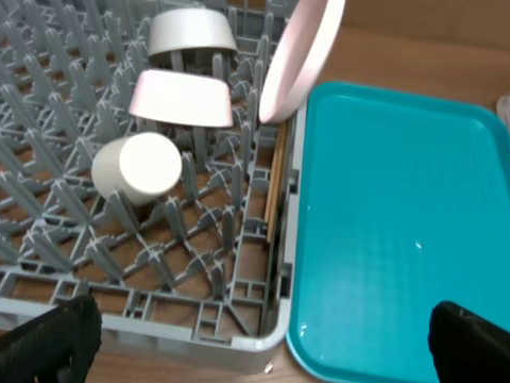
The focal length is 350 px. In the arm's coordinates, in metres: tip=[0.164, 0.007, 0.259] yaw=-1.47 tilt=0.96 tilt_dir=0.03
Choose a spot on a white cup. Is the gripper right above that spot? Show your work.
White cup: pixel (136, 165)
Spot straight below the gripper: (239, 356)
Offset right in the image: about -0.096 m
Offset up in the image: about 0.150 m
Image right, in the arm's axes = (cos(yaw), sin(yaw)) = (cos(-1.47), sin(-1.47)) = (0.101, -0.995)
Image up, in the arm's axes = (-sin(yaw), cos(yaw)) = (0.995, 0.101)
Move = offset right * image right + offset up * image up = -0.096 * (0.101, -0.995) + 0.150 * (0.995, 0.101) = (0.140, 0.111) m
Goal = tip + move = (0.164, 0.007) + (0.140, 0.111) = (0.304, 0.118) m
Distance to move = sqrt(0.140^2 + 0.111^2) = 0.179 m
Lined up (within 0.02 m)? 0.179 >= 0.02, so no
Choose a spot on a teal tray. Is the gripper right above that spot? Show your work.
Teal tray: pixel (420, 237)
Spot straight below the gripper: (239, 356)
Offset right in the image: about 0.216 m
Offset up in the image: about 0.138 m
Image right, in the arm's axes = (cos(yaw), sin(yaw)) = (cos(-1.47), sin(-1.47)) = (0.101, -0.995)
Image up, in the arm's axes = (-sin(yaw), cos(yaw)) = (0.995, 0.101)
Move = offset right * image right + offset up * image up = 0.216 * (0.101, -0.995) + 0.138 * (0.995, 0.101) = (0.159, -0.201) m
Goal = tip + move = (0.164, 0.007) + (0.159, -0.201) = (0.323, -0.194) m
Distance to move = sqrt(0.159^2 + (-0.201)^2) = 0.256 m
Lined up (within 0.02 m)? 0.256 >= 0.02, so no
